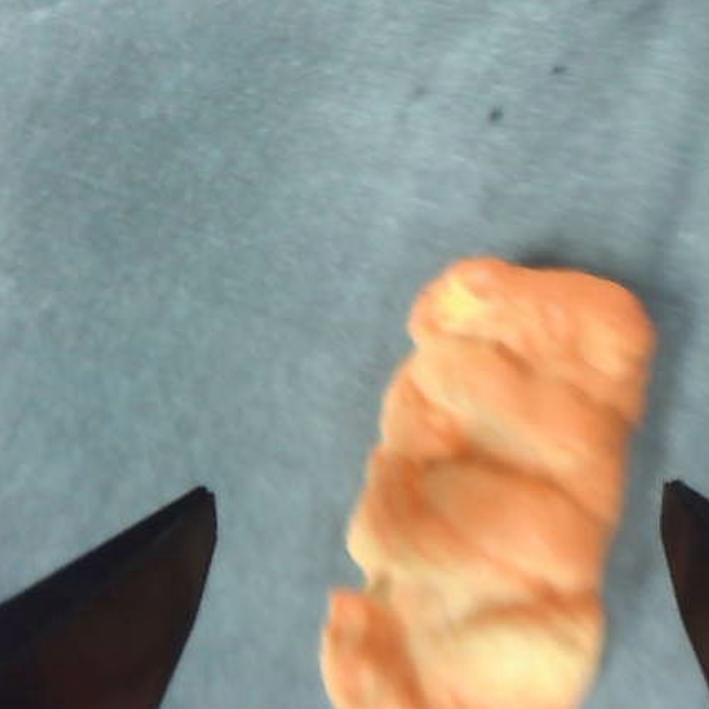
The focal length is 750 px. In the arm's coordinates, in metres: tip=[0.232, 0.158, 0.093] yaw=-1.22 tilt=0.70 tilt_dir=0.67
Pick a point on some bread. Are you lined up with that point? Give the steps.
Bread: pixel (491, 506)
Spot straight below the gripper: (478, 516)
Gap right in the picture ≈ 0.003 m
Gap up in the picture ≈ 0.002 m
Picture right, in the arm's axes = (cos(yaw), sin(yaw)) = (cos(-1.22), sin(-1.22)) = (0.344, -0.939)
Picture up, in the arm's axes = (-sin(yaw), cos(yaw)) = (0.939, 0.344)
Move = gap right × picture right + gap up × picture up = 0.003 × (0.344, -0.939) + 0.002 × (0.939, 0.344) = (0.003, -0.002) m
Target = tip + move = (0.232, 0.158) + (0.003, -0.002) = (0.235, 0.156) m
Length of the move = √(0.003² + (-0.002)²) = 0.004 m
Lined up (within 0.02 m)? 0.004 < 0.02, so yes
